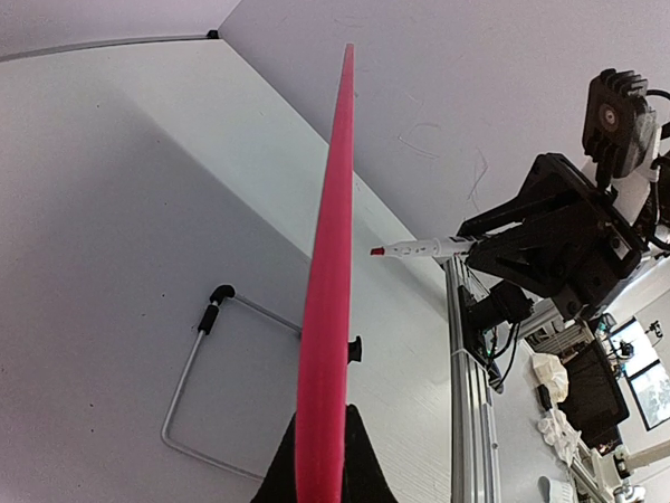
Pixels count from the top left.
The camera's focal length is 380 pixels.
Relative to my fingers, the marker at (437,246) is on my right.
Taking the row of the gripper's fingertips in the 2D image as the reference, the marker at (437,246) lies above it.
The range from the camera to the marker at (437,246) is 191 millimetres.
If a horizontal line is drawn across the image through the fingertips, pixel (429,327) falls above it.
